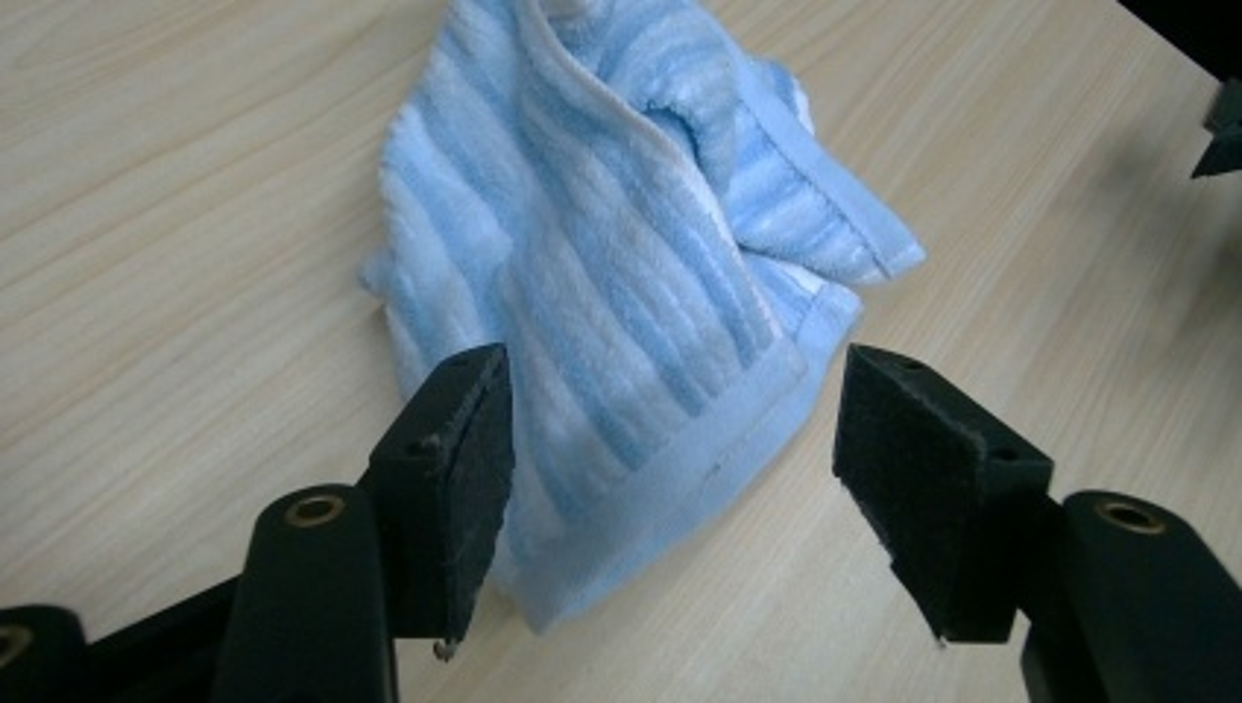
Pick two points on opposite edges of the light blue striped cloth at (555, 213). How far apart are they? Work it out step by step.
True size ≈ 16.0 cm
Edges: (434, 53), (755, 476)
Apparent size = √((755 − 434)² + (476 − 53)²) = 531 px
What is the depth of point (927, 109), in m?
0.279
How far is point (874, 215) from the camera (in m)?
0.209
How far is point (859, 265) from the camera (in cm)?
20.7
